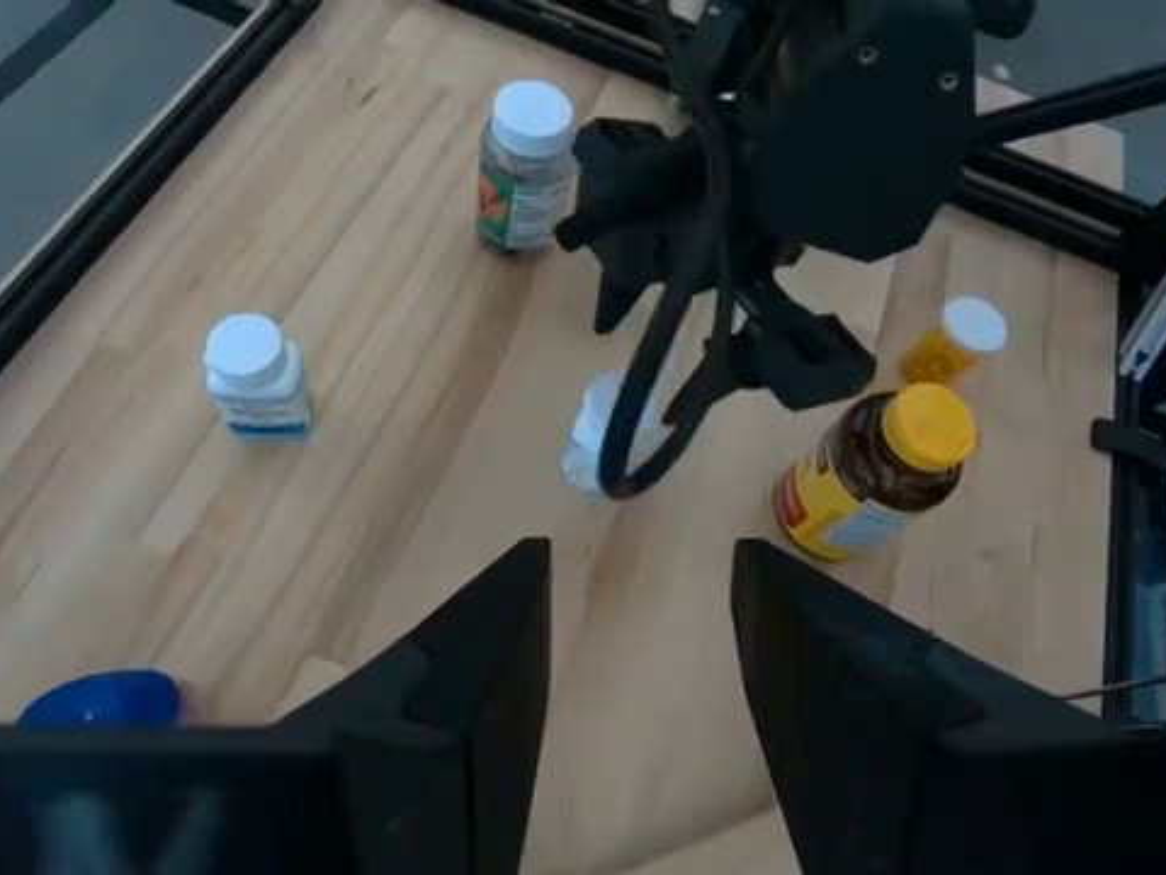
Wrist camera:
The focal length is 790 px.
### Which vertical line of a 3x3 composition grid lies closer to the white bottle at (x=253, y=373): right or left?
Left.

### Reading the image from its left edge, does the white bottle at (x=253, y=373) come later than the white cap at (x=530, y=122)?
No.

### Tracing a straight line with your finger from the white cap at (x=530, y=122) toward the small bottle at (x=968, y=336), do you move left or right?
Right.

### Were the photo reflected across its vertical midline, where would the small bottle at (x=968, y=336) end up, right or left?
Left.

